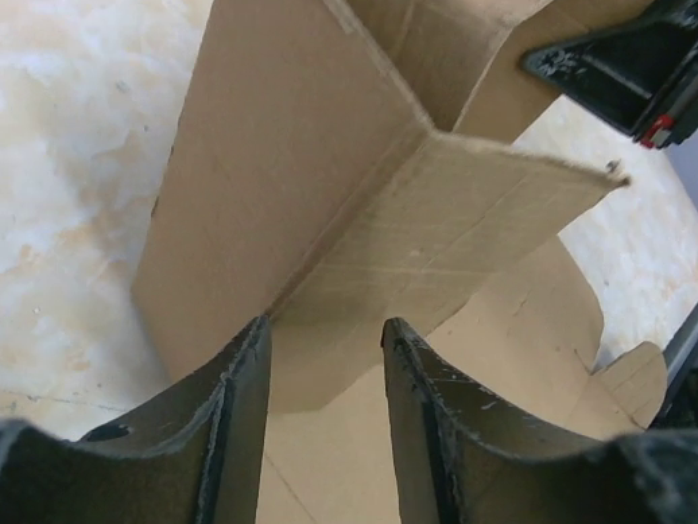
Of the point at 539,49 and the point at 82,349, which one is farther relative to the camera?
the point at 539,49

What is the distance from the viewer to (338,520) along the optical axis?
10.16 inches

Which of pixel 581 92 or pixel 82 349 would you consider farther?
pixel 581 92

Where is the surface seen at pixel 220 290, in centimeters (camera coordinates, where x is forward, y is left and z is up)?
(17.0, 4.2, -0.9)

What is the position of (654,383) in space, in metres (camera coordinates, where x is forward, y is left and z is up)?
(0.414, -0.237, -0.094)

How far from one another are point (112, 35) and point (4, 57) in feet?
0.184

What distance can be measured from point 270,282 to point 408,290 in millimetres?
44

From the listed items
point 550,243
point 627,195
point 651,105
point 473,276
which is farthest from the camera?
point 627,195

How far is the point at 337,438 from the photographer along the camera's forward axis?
272 mm

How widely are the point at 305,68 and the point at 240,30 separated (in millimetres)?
27

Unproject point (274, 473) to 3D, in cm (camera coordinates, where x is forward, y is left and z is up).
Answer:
(24.7, 3.5, -10.0)

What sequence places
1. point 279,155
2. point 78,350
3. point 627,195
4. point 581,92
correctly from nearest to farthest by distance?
point 279,155
point 78,350
point 581,92
point 627,195

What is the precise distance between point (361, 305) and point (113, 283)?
0.428 ft

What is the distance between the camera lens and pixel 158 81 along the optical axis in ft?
0.920

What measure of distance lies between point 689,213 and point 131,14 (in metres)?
0.646

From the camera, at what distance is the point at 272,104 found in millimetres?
126

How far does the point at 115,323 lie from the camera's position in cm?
22.8

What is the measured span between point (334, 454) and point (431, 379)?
18.7 centimetres

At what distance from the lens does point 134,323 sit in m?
0.232

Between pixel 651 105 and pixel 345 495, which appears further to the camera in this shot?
pixel 651 105

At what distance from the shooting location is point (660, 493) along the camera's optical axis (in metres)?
0.032

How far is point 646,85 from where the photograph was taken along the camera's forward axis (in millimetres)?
300

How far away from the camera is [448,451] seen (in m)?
0.070
